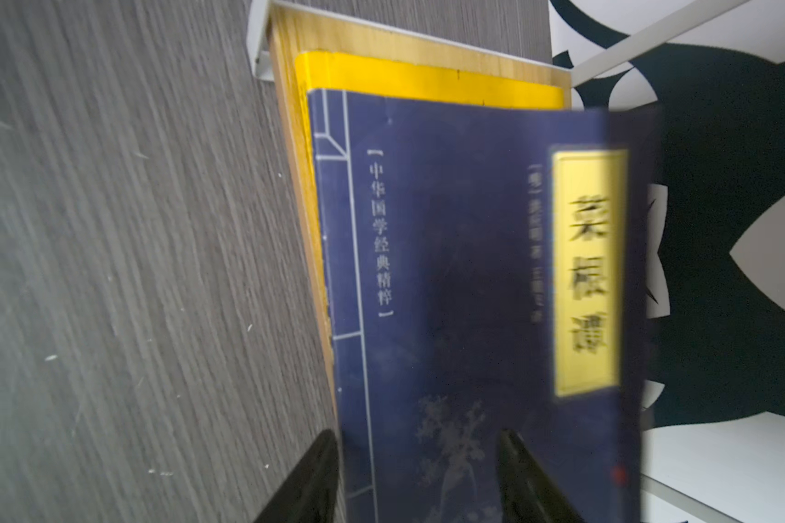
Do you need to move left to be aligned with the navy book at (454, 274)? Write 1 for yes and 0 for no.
0
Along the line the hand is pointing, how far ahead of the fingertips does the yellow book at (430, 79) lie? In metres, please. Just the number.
0.089
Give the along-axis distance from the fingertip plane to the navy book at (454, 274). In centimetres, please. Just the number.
3.3
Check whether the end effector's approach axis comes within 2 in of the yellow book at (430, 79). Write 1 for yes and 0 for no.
0
